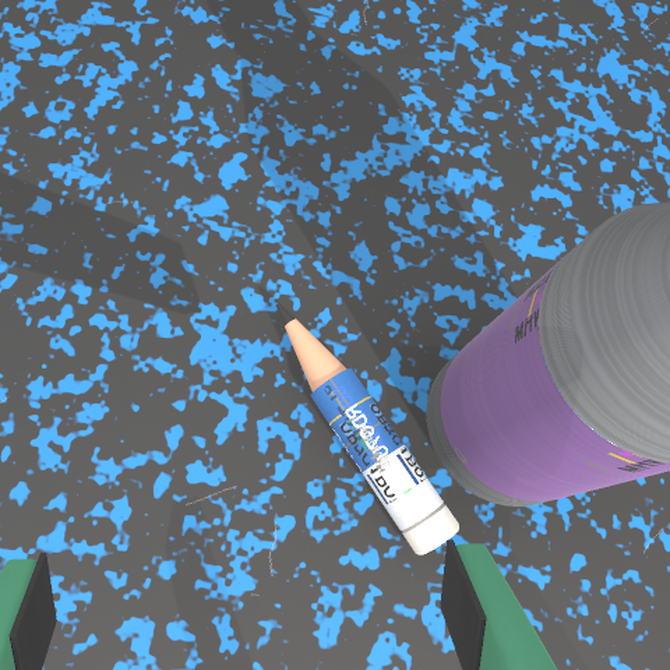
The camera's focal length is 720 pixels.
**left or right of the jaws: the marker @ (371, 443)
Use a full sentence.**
Horizontally, the marker @ (371, 443) is offset from the gripper to the right.

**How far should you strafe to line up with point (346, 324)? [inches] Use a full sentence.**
Laterally, point (346, 324) lies away from the gripper tips by 1.4 in right.

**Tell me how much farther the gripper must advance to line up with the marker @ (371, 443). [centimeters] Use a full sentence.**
Ignoring sideways offset, the marker @ (371, 443) is ahead of the fingertips along the gripper's pointing direction by 8.1 cm.

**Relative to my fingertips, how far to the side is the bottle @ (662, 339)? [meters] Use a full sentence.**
Centering the tool tip on the bottle @ (662, 339) calls for a sideways translation of 0.077 m right.

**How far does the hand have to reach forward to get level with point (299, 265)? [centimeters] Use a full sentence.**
Only counting the approach direction, point (299, 265) is forward of the fingertip plane by 13.6 cm.

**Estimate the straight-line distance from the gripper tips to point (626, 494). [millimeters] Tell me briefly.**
The distance from the fingertips to point (626, 494) is 160 mm.

